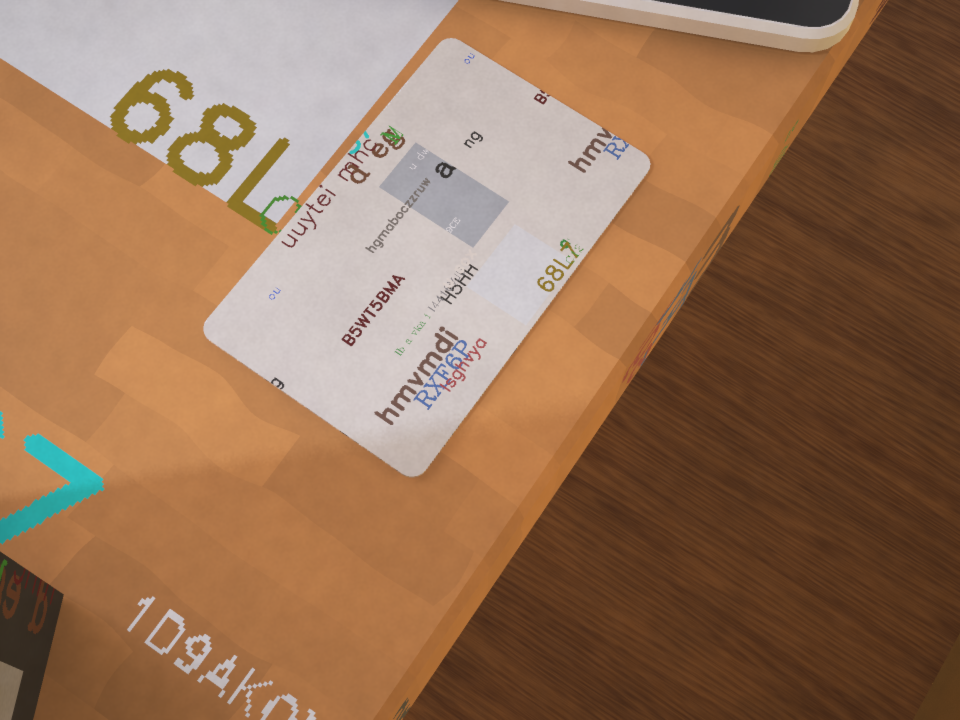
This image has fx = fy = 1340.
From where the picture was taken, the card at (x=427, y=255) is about 27 centimetres away.
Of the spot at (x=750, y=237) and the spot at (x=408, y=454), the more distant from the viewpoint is the spot at (x=750, y=237).
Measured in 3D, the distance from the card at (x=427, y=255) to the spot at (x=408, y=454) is 4 centimetres.
